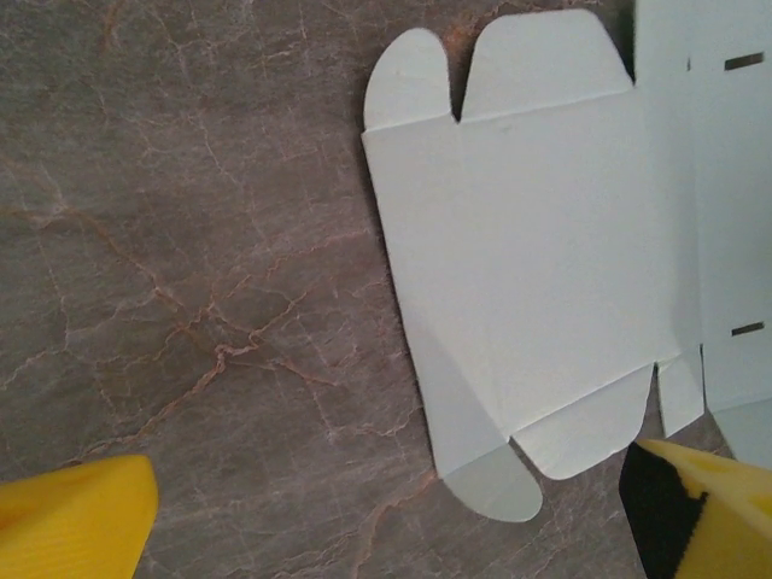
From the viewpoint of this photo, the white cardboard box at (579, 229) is 8.9 inches away.
